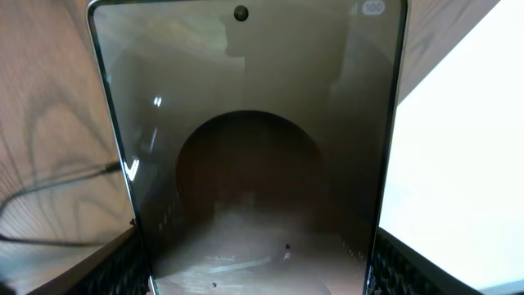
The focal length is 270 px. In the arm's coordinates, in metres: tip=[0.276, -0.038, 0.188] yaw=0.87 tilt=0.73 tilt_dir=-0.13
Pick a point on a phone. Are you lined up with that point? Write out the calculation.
Phone: at (250, 83)
Where the gripper would land, going straight down: (261, 242)
Offset right in the image ~ 0.011 m (measured in the arm's xy plane; from this camera angle, the point appears left of the landing spot)
Offset up in the image ~ 0.046 m
Image right, in the arm's axes = (cos(yaw), sin(yaw)) = (cos(0.87), sin(0.87)) = (0.645, 0.764)
Image up, in the arm's axes = (-sin(yaw), cos(yaw)) = (-0.764, 0.645)
Move = offset right * image right + offset up * image up = 0.011 * (0.645, 0.764) + 0.046 * (-0.764, 0.645) = (-0.028, 0.038) m
New position = tip + move = (0.276, -0.038) + (-0.028, 0.038) = (0.248, 0.000) m
Distance to move = sqrt((-0.028)**2 + 0.038**2) = 0.047 m
Lined up (within 0.02 m)? 0.047 >= 0.02, so no
